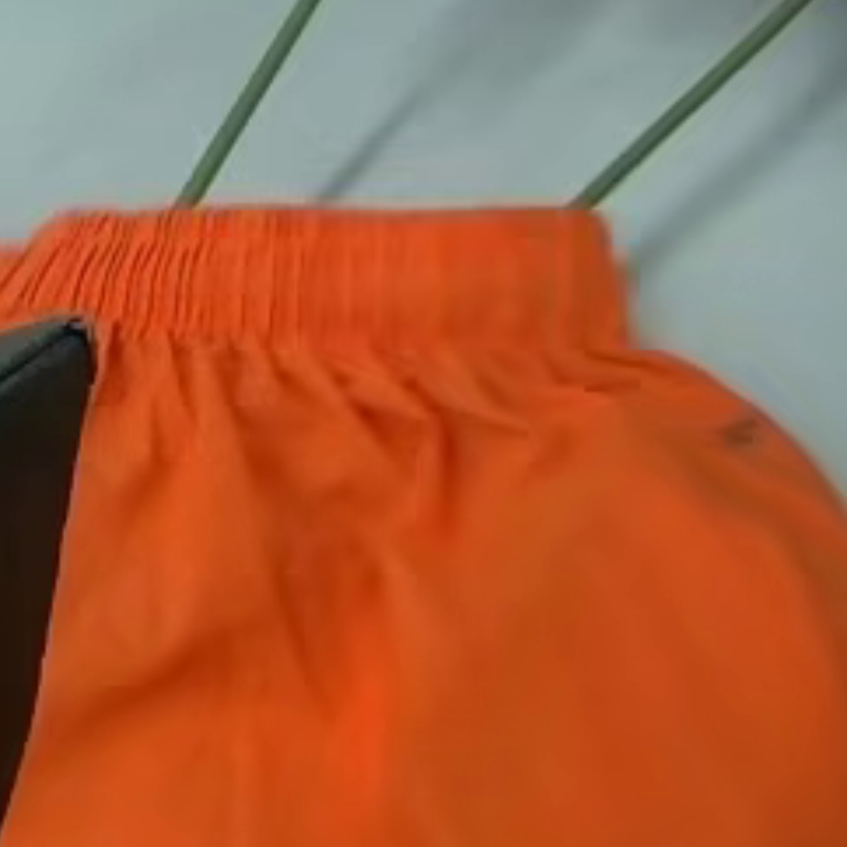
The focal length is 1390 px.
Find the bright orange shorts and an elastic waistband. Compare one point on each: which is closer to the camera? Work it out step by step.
Bright orange shorts: pixel (498, 715), depth ≈ 22.4 cm
Elastic waistband: pixel (211, 274), depth ≈ 29.8 cm
Comparison: 22.4 < 29.8
Closer: bright orange shorts
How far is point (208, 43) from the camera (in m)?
0.388
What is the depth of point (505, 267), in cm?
28.5
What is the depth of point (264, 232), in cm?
30.3
